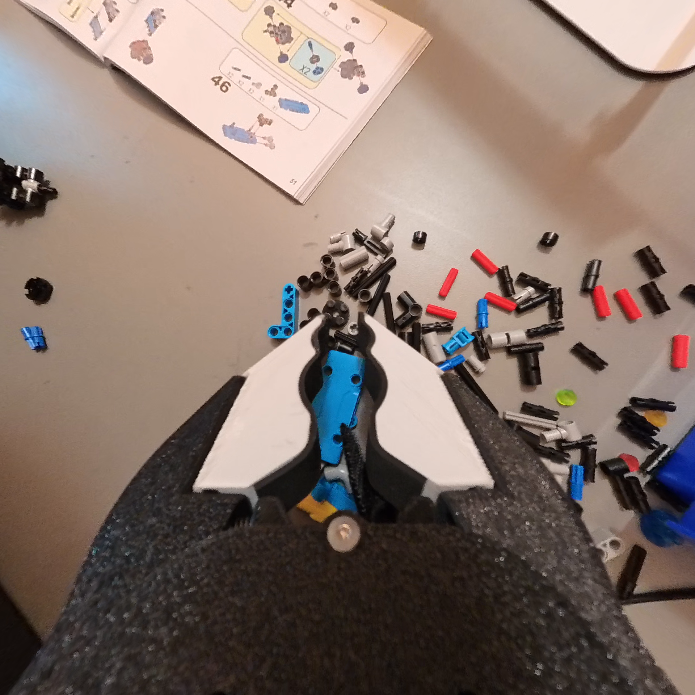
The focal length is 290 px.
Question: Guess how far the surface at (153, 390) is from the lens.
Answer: 17.9 cm

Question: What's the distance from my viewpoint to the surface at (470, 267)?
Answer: 16.0 cm

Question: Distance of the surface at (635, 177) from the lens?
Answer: 15.3 cm

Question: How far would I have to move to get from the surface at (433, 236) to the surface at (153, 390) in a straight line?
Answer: 19.0 cm

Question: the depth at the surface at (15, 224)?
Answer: 20.5 cm

